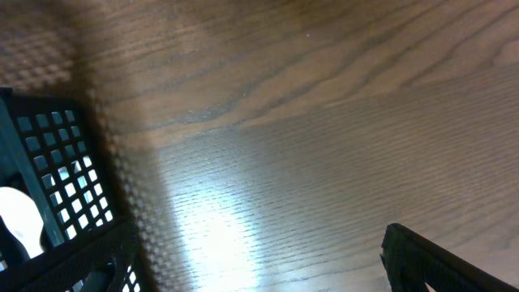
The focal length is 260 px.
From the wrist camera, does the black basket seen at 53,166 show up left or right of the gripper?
Left.
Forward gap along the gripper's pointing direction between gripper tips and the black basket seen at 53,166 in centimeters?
Roughly 7.4 cm.
